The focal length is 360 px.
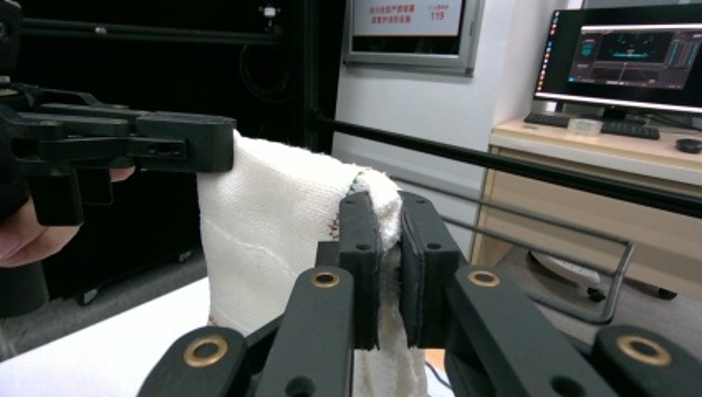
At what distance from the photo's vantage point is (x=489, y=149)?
135.4cm

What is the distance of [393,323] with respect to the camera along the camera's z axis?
9.8 cm

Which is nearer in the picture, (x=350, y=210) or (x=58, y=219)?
(x=350, y=210)

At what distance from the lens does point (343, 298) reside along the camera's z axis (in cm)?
6.3

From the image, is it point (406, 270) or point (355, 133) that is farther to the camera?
point (355, 133)

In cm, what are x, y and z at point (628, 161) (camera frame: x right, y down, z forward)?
(82.9, -11.0, 106.4)

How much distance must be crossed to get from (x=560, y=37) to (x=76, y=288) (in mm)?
2183

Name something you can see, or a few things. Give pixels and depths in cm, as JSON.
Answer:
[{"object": "towel", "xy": [274, 224], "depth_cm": 16.4}]

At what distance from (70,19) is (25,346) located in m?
1.111

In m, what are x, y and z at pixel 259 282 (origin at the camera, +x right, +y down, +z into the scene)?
(-0.045, 0.041, 0.177)

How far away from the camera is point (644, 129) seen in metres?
1.265

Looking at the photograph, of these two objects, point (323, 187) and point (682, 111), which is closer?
point (323, 187)

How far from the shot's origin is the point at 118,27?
41.20 inches

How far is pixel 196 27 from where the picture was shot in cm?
125.2

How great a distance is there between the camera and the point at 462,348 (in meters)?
0.070

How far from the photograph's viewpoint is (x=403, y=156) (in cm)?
162.8

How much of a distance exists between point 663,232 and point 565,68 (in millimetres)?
745

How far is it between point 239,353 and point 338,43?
55.66 inches
